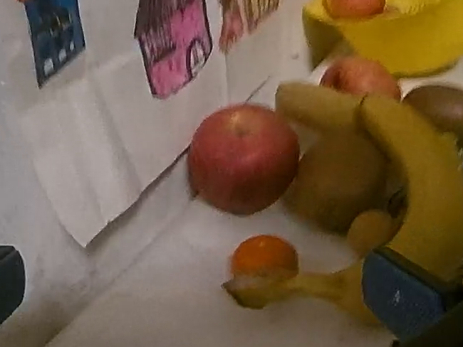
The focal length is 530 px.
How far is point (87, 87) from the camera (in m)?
0.250
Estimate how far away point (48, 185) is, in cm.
22.9
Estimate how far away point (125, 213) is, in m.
0.284
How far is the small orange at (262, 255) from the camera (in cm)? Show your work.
Actual span ~ 3.3 cm
Endpoints: (231, 256), (297, 255)
Span in pixels = sqrt((297 - 231)**2 + (256 - 255)**2) = 66 px
Depth = focal length * actual span / span in pixels = 530 * 3.3 / 66 = 26.5 cm
